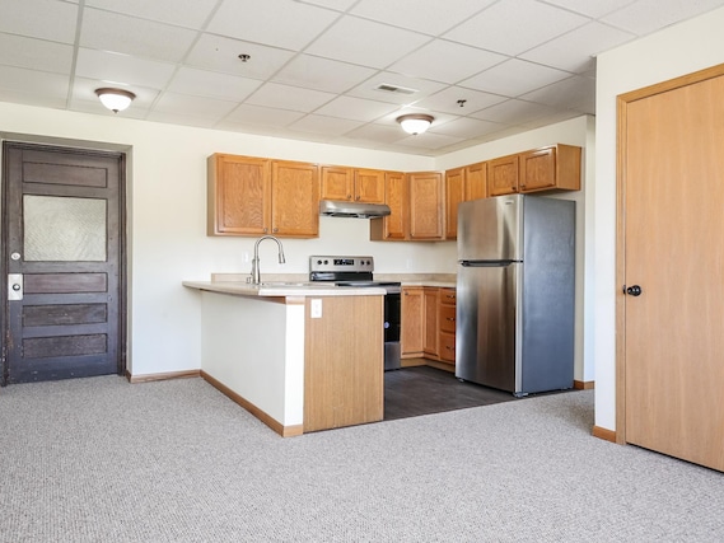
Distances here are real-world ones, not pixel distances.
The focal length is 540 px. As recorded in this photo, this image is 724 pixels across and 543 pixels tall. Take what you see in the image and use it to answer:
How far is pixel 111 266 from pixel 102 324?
0.58 meters

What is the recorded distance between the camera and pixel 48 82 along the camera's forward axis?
13.2 feet

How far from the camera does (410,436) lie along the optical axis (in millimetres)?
3448

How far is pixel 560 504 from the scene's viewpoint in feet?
8.08

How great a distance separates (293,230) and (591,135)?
9.69ft

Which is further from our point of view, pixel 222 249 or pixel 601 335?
pixel 222 249

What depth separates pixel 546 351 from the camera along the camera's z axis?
4.74 metres

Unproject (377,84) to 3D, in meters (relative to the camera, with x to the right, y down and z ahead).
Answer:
(0.12, -1.41, 4.10)

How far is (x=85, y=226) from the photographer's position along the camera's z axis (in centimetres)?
522

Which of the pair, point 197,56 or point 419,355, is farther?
point 419,355

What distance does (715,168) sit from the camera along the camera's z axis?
287cm

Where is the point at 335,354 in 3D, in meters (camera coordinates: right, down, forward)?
(-0.18, 0.55, 3.62)

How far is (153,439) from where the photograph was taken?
339cm

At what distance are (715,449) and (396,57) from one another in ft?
9.71

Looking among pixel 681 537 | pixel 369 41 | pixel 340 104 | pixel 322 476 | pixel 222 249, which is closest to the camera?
pixel 681 537

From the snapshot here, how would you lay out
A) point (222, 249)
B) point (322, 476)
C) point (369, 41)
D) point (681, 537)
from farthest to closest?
point (222, 249) > point (369, 41) > point (322, 476) > point (681, 537)

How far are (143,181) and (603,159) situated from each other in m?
3.96

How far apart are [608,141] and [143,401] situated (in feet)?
12.9

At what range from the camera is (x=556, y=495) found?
2561mm

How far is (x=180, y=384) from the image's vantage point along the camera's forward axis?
499 cm

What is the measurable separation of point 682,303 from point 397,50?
7.45ft

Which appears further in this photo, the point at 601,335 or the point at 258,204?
the point at 258,204

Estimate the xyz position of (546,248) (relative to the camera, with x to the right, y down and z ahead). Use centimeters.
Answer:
(161, -20, 473)
